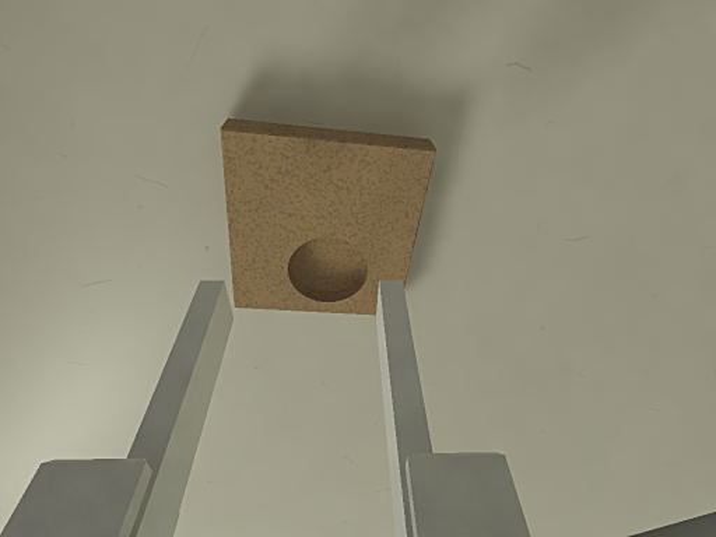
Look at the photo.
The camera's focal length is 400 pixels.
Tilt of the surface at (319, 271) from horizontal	0 degrees
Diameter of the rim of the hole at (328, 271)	1.1 in
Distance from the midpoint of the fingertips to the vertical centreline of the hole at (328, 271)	0.5 in
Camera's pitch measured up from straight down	35 degrees
